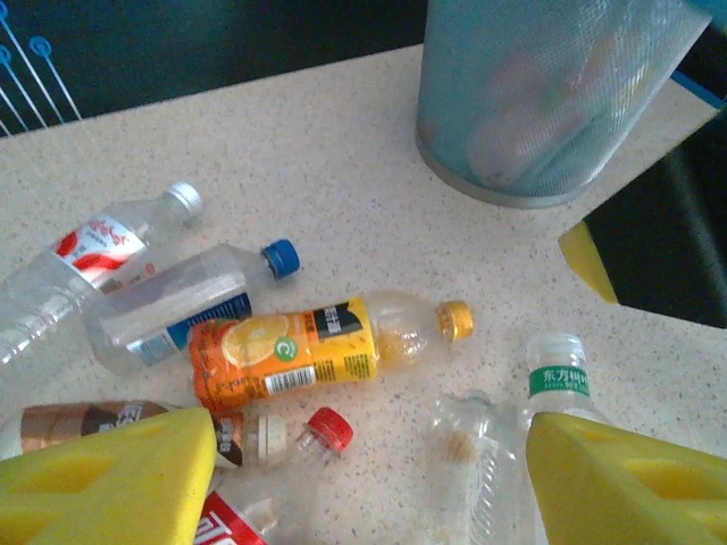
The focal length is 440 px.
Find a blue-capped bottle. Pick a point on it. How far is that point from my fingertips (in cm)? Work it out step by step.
Where the fingertips would meet: pixel (369, 434), depth ≈ 9.3 cm
Blue-capped bottle: pixel (138, 326), depth ≈ 31.0 cm
Forward = object depth − fingertip depth = 31.0 − 9.3 = 21.7 cm
Right of the fingertips ≈ -16.0 cm
Down from the fingertips ≈ 0.4 cm
Distance = √(forward² + right² + down²) = √(21.7² + (-16.0)² + 0.4²) = 27.0 cm
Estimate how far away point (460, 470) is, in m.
0.311
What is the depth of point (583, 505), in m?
0.071
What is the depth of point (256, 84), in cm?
56.5
